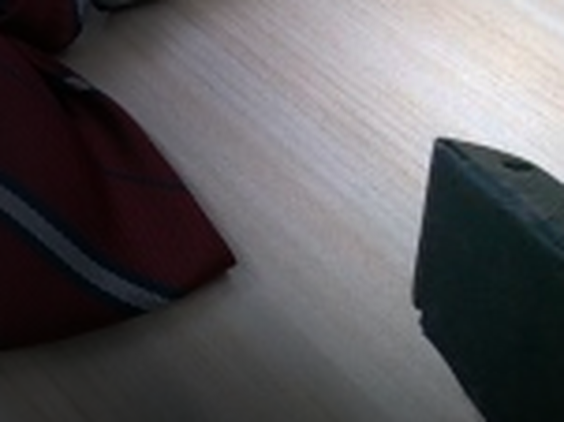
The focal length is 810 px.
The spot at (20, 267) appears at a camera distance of 13 cm.
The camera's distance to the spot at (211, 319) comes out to 14 cm.
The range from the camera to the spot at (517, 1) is 17 cm.
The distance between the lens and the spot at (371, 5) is 17 cm.
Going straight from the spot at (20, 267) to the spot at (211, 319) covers 3 cm.
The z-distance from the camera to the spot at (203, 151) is 15 cm.
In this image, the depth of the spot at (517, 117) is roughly 16 cm.
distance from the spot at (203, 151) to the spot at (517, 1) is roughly 7 cm
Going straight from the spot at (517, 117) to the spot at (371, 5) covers 4 cm.
